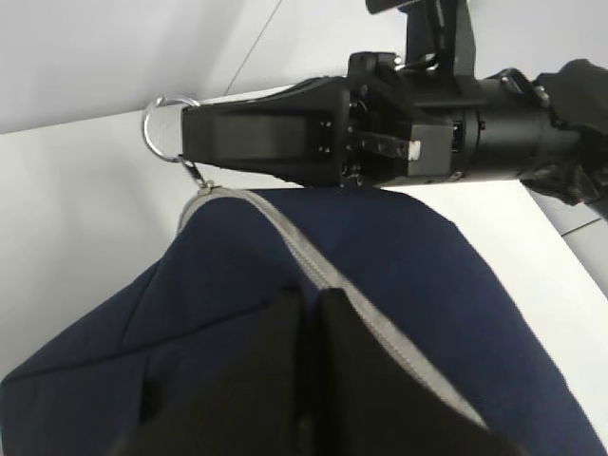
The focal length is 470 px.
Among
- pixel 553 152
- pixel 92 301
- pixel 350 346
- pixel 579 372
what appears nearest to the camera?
pixel 350 346

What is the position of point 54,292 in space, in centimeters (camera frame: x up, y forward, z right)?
(-5.2, 30.9, -16.4)

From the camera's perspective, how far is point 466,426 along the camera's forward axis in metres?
0.063

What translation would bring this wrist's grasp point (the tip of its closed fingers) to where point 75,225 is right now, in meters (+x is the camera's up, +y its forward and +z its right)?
(0.022, 0.221, -0.168)

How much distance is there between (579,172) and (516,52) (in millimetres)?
504

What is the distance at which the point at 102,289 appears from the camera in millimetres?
329

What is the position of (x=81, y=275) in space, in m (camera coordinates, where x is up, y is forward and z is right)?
(-0.043, 0.325, -0.154)

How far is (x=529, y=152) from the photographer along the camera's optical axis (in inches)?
9.04

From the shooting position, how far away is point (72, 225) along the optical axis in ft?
1.117

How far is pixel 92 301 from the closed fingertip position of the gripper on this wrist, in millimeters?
250

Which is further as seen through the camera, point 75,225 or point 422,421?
point 75,225

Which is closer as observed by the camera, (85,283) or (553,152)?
(553,152)

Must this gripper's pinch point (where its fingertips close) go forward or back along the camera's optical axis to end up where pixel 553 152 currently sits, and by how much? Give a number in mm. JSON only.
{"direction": "forward", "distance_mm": 112}

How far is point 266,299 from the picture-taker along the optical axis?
0.135m

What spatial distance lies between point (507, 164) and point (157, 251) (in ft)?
0.851

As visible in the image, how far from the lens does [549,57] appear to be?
0.636 m

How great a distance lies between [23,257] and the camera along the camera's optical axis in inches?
12.26

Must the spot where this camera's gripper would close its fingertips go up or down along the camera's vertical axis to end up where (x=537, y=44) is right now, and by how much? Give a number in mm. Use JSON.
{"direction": "up", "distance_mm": 262}

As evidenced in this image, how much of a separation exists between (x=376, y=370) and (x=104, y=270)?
299 millimetres

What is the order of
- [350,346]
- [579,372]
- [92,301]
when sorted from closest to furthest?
[350,346]
[92,301]
[579,372]

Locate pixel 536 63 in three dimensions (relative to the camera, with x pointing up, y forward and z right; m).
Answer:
(0.206, 0.650, 0.320)

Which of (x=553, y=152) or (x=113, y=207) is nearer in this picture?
(x=553, y=152)

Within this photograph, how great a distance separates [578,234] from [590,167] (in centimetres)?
56.1

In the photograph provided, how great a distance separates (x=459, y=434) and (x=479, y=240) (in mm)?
584

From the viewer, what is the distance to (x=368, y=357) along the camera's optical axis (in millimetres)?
84

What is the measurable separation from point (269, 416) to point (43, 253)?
30.8 cm

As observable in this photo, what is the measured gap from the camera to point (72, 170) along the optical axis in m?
0.363
